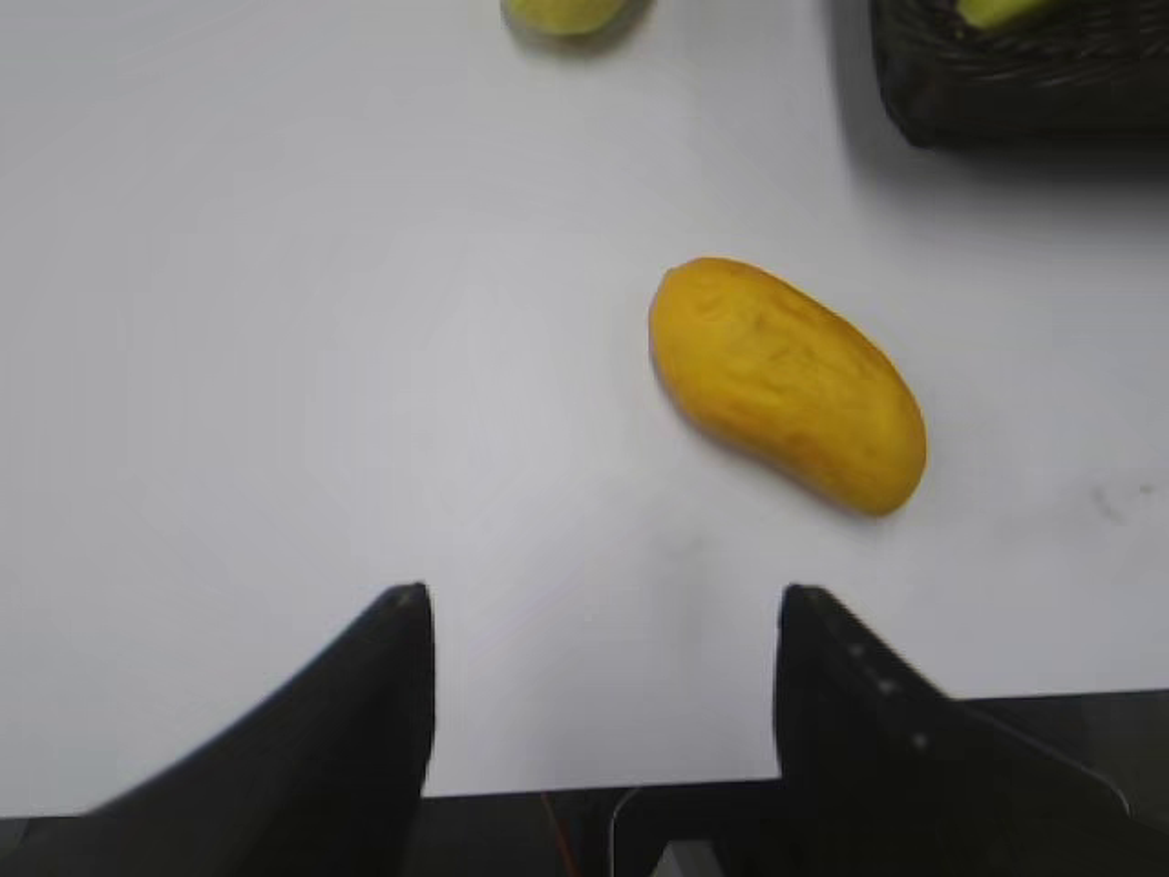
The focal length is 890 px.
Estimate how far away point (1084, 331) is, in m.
0.383
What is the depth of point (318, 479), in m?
0.375
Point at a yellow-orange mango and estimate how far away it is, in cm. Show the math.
Pixel: (789, 386)
Opposite edges: (650, 305), (927, 457)
Apparent span = √((927 - 650)² + (457 - 305)²) = 316 px
True span ≈ 12.0 cm
Distance = focal length × true span / apparent span = 890 × 12.0 / 316 = 33.8 cm
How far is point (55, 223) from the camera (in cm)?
40.4
